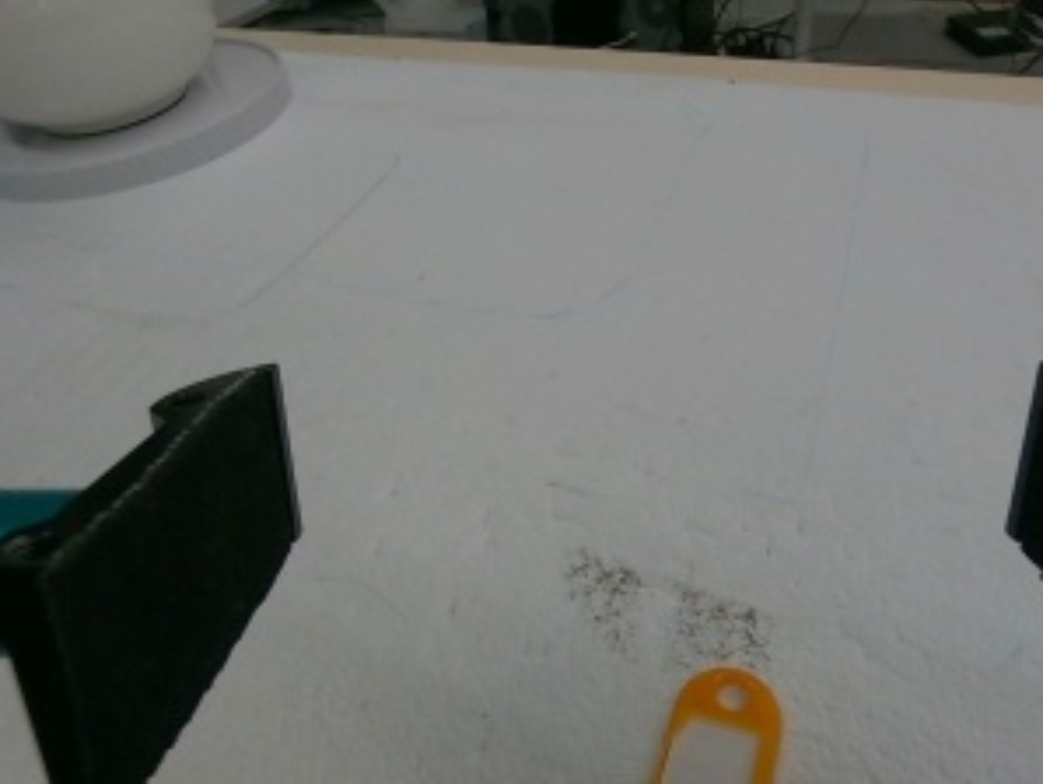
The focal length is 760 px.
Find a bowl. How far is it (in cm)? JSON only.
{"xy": [61, 29], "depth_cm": 31.9}
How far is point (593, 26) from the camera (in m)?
1.660
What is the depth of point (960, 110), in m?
0.339
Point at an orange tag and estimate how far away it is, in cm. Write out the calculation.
Location: (722, 740)
Edge pixels: (670, 726), (778, 726)
Apparent size = 778 - 670 = 108 px
Real size ≈ 2.2 cm
Distance = focal length * real size / apparent size = 760 * 2.2 / 108 = 15.5 cm
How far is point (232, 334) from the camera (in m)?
0.267
